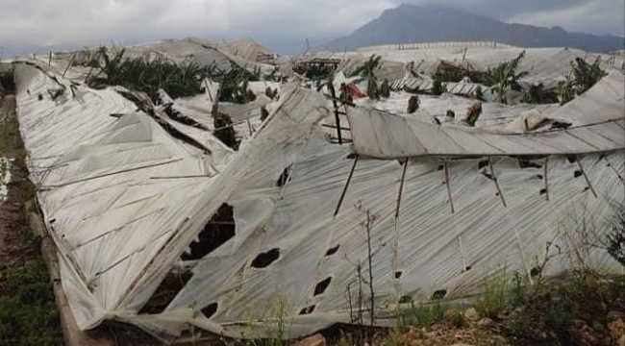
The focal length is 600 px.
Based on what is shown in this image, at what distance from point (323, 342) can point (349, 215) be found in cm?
110

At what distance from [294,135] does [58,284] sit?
2537 millimetres

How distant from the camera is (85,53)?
24297 millimetres

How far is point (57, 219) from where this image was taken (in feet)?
21.1

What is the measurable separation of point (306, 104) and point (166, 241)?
1578mm

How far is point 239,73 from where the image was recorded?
20.6 metres

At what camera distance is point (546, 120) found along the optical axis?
668cm

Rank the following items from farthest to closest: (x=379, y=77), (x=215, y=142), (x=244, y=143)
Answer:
(x=379, y=77) → (x=215, y=142) → (x=244, y=143)

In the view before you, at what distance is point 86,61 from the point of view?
22.8 meters

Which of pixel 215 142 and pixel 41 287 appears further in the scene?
pixel 215 142

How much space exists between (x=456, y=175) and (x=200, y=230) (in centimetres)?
225

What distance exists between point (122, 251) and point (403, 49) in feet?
107

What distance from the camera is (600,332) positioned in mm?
3400

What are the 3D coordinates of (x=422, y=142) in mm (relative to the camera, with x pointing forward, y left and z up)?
(5094, -929, 256)

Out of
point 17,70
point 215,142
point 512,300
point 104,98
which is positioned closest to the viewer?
point 512,300

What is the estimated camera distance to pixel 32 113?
1354cm

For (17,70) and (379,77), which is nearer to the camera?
(17,70)

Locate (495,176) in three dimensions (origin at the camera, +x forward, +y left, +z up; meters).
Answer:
(5.41, -1.64, -0.03)

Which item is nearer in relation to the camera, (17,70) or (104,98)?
(104,98)

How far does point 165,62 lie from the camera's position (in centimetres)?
2283

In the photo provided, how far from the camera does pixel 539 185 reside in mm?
5555

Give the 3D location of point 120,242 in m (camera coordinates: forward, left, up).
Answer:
(5.22, 1.66, -0.60)

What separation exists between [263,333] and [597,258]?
3184mm
